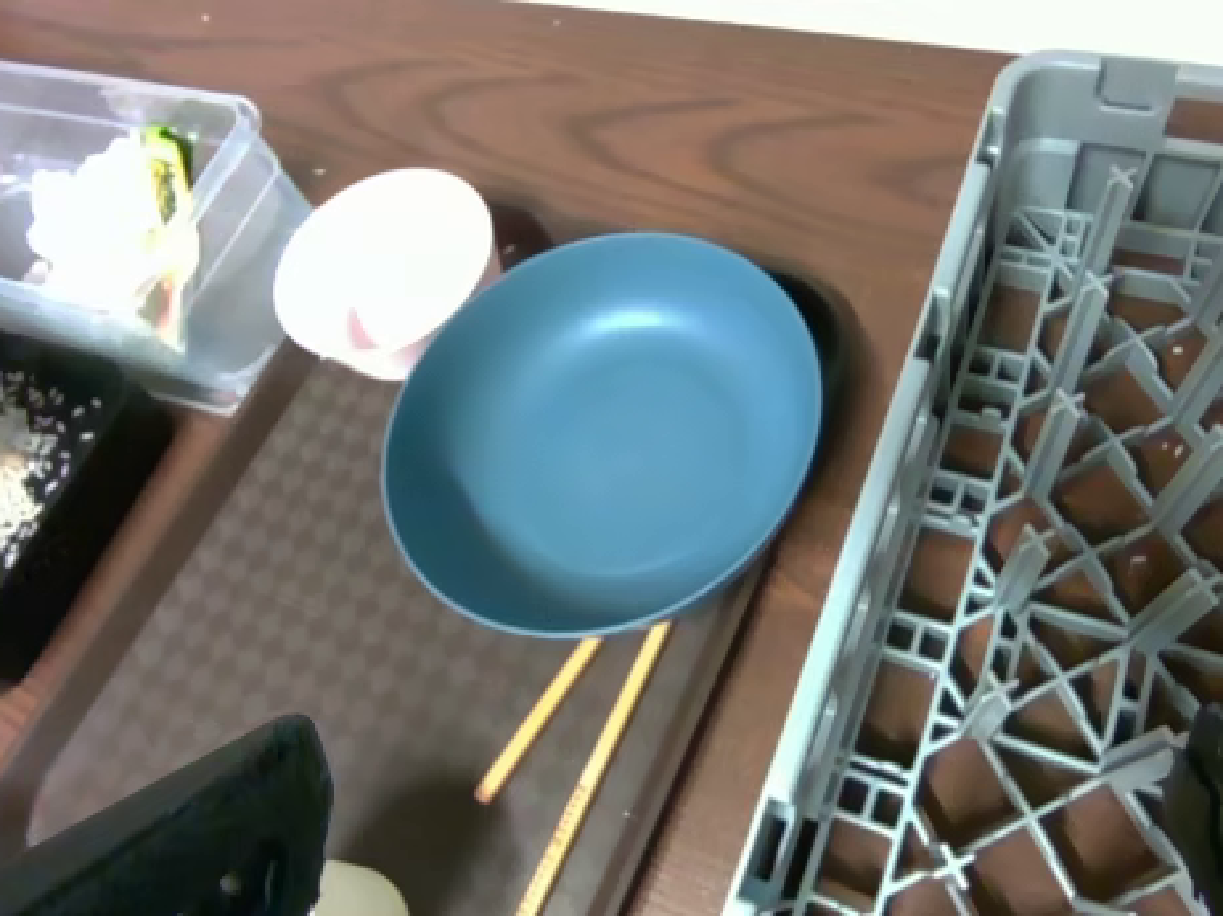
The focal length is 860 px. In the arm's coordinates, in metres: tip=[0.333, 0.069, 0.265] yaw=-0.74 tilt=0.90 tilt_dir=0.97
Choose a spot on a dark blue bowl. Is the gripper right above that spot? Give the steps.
Dark blue bowl: at (599, 438)
Spot straight below the gripper: (852, 867)
Gap right in the image ≈ -0.114 m
Gap up in the image ≈ 0.193 m
Image right, in the arm's axes = (cos(yaw), sin(yaw)) = (cos(-0.74), sin(-0.74)) = (0.738, -0.674)
Image up, in the arm's axes = (-sin(yaw), cos(yaw)) = (0.674, 0.738)
Move = gap right * image right + gap up * image up = -0.114 * (0.738, -0.674) + 0.193 * (0.674, 0.738) = (0.046, 0.219) m
Target = tip + move = (0.333, 0.069) + (0.046, 0.219) = (0.379, 0.288) m
Length of the move = sqrt(0.046^2 + 0.219^2) = 0.224 m
Lined up (within 0.02 m)? 0.224 >= 0.02, so no
